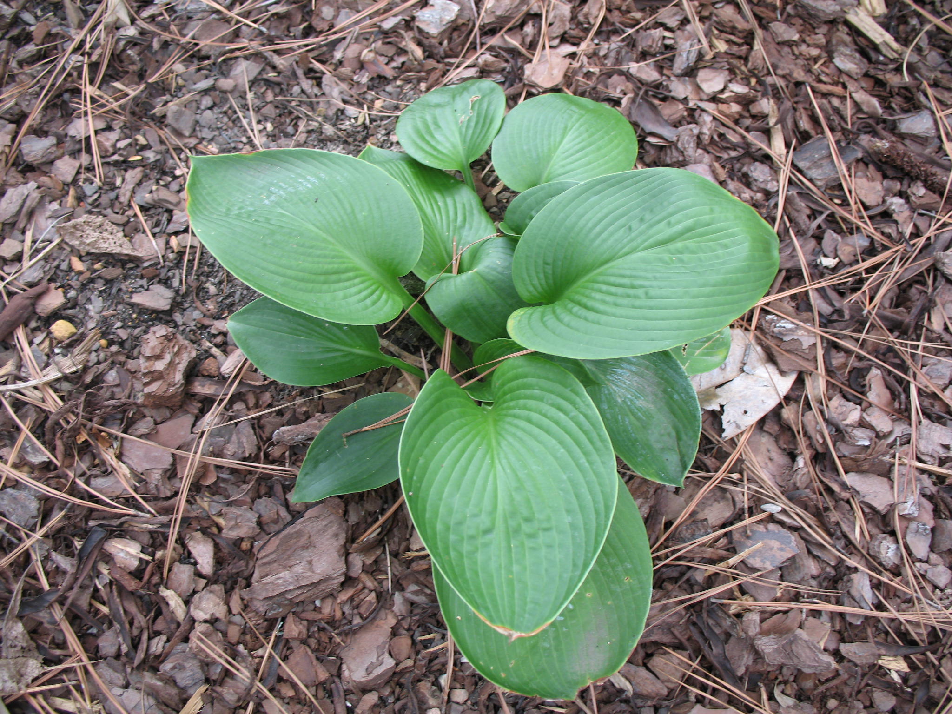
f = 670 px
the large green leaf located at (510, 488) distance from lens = 41 centimetres
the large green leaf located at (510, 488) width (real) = 16 centimetres
